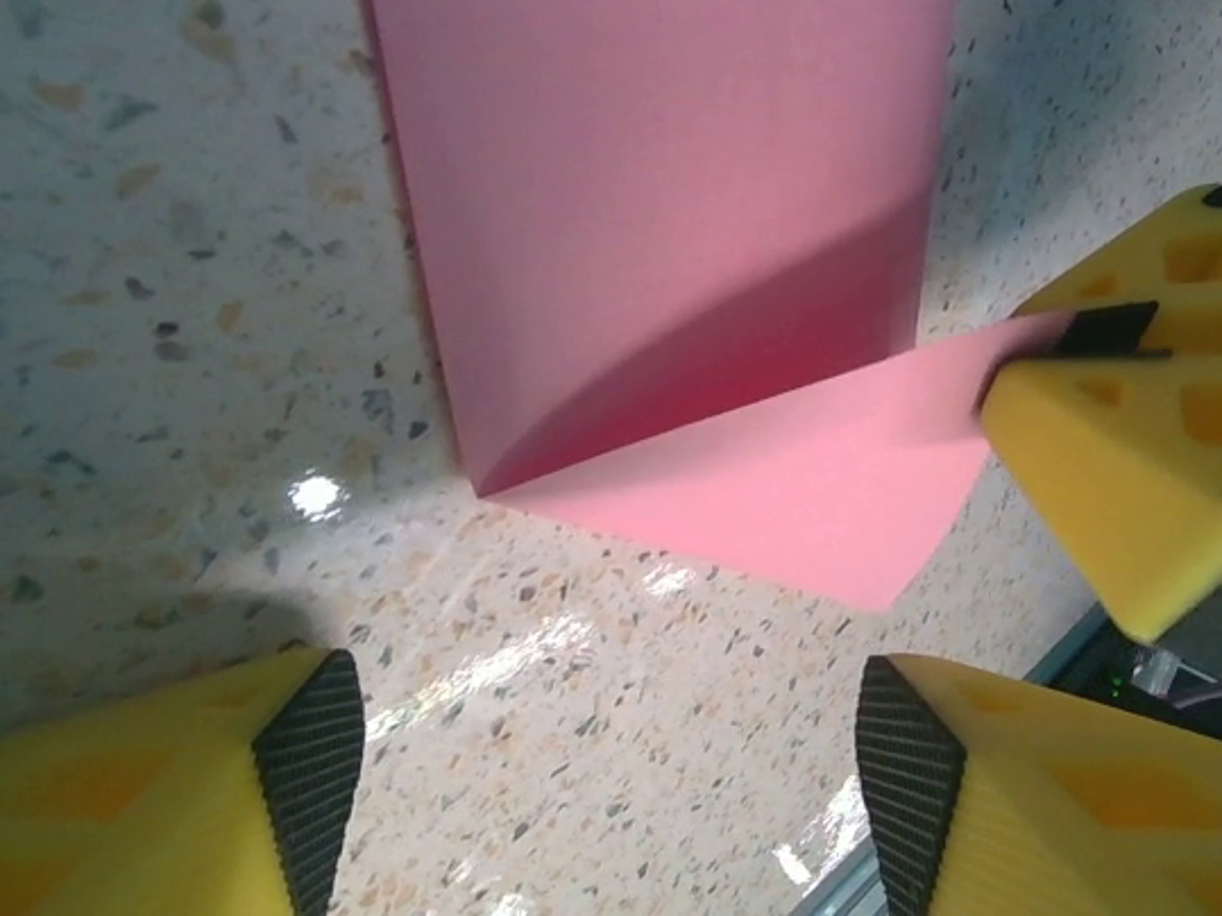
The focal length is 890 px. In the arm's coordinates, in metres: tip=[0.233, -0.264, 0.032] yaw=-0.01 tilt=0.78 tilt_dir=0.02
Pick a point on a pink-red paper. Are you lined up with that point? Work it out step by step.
Pink-red paper: at (665, 41)
Where the gripper would land, going straight down: (478, 594)
Gap right in the image ~ 0.029 m
Gap up in the image ~ 0.061 m
Image right, in the arm's axes = (cos(yaw), sin(yaw)) = (cos(-0.01), sin(-0.01)) = (1.000, -0.010)
Image up, in the arm's axes = (-sin(yaw), cos(yaw)) = (0.010, 1.000)
Move = gap right * image right + gap up * image up = 0.029 * (1.000, -0.010) + 0.061 * (0.010, 1.000) = (0.030, 0.061) m
Goal = tip + move = (0.233, -0.264) + (0.030, 0.061) = (0.263, -0.203) m
Length of the move = sqrt(0.030**2 + 0.061**2) = 0.068 m
Lined up (within 0.02 m)? 0.068 >= 0.02, so no
